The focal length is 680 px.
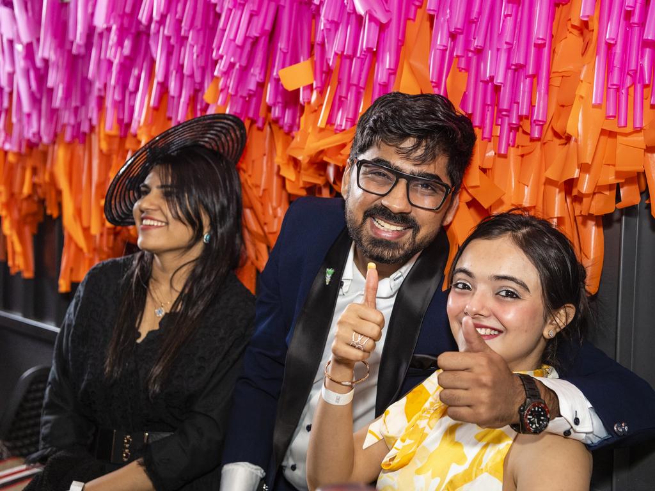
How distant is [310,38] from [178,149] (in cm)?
50

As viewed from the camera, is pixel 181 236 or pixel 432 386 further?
pixel 181 236

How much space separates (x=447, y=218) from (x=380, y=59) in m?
0.38

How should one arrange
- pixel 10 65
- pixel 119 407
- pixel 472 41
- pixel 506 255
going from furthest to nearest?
pixel 10 65, pixel 119 407, pixel 472 41, pixel 506 255

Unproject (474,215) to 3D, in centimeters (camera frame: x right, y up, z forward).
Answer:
(33, 7, 153)

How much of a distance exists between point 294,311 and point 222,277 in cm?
34

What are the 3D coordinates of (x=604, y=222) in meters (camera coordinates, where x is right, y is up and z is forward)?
(0.58, 0.05, 1.42)

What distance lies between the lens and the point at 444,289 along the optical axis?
4.85ft

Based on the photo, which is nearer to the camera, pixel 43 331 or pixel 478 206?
pixel 478 206

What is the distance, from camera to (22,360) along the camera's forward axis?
295 cm

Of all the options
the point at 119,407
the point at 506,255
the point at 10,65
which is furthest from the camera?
the point at 10,65

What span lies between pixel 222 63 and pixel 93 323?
809 millimetres

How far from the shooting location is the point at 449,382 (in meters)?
0.98

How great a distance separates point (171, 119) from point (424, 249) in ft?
3.11

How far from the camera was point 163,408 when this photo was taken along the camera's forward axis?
5.74 ft

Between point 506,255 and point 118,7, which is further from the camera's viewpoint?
point 118,7

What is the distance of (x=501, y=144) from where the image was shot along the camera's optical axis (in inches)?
55.9

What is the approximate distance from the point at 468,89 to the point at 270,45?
61 cm

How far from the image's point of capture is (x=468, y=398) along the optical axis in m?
0.96

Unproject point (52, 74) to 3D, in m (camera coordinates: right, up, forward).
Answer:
(-0.90, 0.56, 2.24)

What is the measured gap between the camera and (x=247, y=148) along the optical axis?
6.41 ft

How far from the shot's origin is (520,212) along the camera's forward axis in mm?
1424

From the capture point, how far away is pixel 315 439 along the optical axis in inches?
49.1
